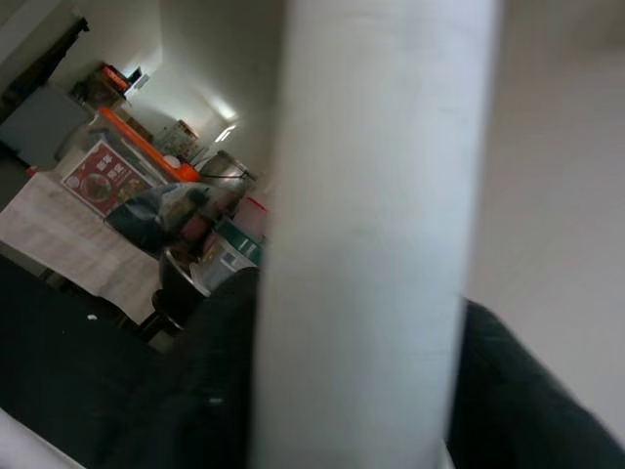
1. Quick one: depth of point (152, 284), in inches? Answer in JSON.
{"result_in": 45.9}
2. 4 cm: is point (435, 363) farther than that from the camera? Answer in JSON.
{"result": true}
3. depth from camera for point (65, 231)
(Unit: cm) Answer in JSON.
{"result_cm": 108.2}
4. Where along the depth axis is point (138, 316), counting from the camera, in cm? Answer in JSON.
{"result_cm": 114.4}
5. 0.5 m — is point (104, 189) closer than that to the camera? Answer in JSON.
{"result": false}
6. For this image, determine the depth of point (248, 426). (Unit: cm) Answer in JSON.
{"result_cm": 6.8}
